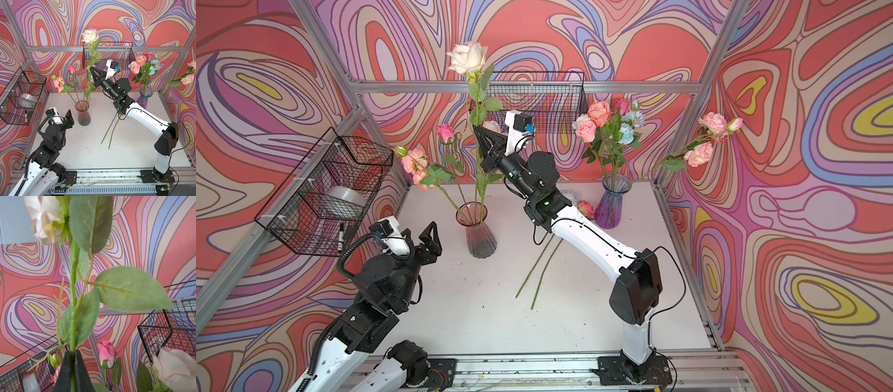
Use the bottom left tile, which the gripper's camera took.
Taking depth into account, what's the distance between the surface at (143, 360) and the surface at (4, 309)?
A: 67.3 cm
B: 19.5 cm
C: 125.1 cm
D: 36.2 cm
A
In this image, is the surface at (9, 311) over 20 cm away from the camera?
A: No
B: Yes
B
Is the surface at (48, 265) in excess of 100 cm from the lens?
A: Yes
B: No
B
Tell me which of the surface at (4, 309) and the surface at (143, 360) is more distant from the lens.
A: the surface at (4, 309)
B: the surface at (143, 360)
B
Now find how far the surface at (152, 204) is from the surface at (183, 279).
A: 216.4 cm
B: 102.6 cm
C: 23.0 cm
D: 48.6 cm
C
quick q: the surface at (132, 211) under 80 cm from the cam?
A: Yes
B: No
A
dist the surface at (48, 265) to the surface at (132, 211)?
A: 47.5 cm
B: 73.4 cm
A
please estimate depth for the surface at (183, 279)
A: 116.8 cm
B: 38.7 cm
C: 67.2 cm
B
